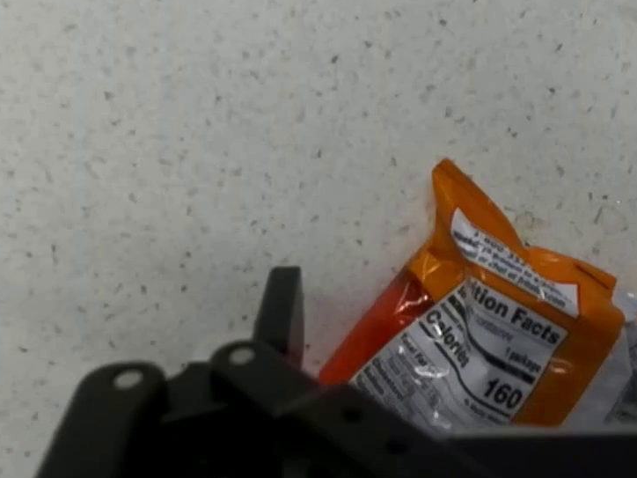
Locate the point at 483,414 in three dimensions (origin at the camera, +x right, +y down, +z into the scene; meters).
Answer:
(0.044, 0.047, 0.171)

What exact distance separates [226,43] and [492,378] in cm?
12.2

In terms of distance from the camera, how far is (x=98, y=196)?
0.665ft

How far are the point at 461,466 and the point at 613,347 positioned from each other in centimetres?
11.4

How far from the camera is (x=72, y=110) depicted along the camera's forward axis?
0.643 ft

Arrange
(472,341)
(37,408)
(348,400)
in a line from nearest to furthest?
(348,400)
(472,341)
(37,408)

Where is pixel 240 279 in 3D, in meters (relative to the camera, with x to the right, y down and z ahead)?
(-0.025, 0.013, 0.210)

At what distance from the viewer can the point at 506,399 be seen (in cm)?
17.0

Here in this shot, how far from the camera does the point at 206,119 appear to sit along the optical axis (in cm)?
19.7

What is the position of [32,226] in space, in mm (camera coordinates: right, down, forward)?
(-89, -4, 205)

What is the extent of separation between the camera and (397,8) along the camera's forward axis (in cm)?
18.9

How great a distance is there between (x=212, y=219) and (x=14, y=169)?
0.061 meters

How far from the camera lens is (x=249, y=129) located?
198 millimetres

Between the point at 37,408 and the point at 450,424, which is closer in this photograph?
the point at 450,424

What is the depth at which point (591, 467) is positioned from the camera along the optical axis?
8.4 centimetres

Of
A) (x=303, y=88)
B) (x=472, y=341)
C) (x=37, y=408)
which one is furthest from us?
(x=37, y=408)

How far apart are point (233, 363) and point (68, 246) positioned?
116 mm

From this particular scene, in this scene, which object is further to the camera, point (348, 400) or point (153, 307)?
point (153, 307)

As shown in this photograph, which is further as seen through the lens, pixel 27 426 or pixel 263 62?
pixel 27 426

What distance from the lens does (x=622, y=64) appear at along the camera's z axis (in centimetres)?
19.4

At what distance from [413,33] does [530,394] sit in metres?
0.110

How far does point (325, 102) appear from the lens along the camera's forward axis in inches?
7.73

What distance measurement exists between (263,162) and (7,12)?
8.5 centimetres
